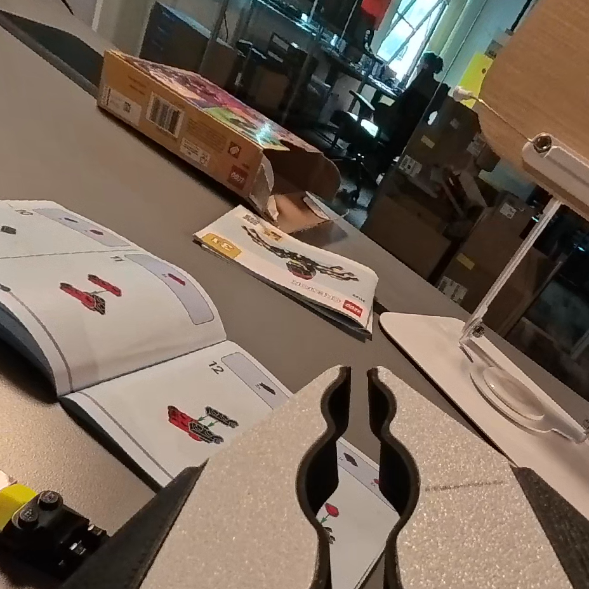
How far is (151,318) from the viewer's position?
254 millimetres

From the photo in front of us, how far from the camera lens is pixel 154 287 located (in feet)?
0.889

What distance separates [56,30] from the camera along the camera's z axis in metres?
0.670

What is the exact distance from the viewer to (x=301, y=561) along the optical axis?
70 mm

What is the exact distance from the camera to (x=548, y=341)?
368.4 centimetres

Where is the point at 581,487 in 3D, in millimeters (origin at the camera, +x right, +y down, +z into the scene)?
(212, 140, 330)

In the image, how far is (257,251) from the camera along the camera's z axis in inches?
16.30

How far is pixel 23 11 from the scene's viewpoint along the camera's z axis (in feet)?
2.167

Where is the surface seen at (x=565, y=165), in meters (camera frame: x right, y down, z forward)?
(0.183, -0.081, 0.348)

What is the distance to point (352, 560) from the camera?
0.189 meters

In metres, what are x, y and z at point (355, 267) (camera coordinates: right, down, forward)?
(0.057, -0.018, 0.456)

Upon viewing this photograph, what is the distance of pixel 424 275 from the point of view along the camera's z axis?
9.501 feet
